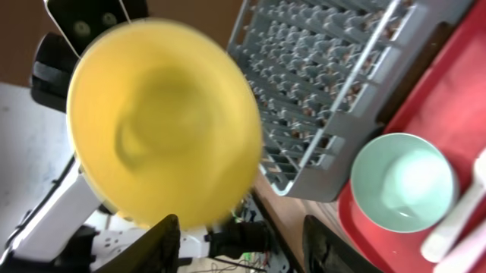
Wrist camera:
Question: Is the light blue bowl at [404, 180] leftward or rightward of the gripper?
Answer: right

Question: From the end effector's own viewpoint, up or down to point at the pale utensil at [441, 239]?
Answer: down

Question: How far do the fingertips need to slide left or right to match up with the pale utensil at [441, 239]? I need it in centimetres.
Answer: right 22.8 cm

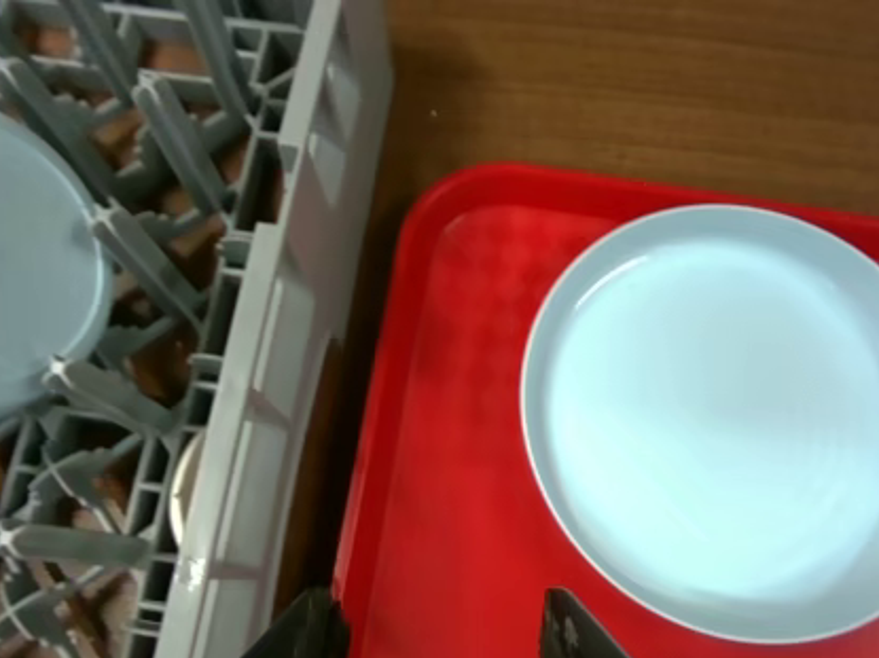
Question: Is the plate at [746, 424] leftward or rightward of the gripper?
Answer: right

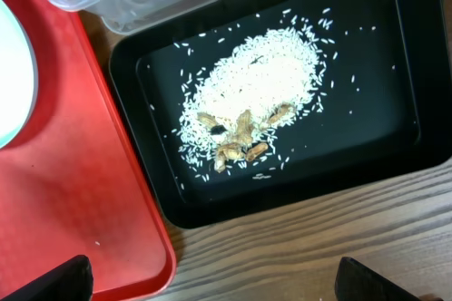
Question: Is the black tray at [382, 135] leftward or rightward of the gripper?
Answer: right

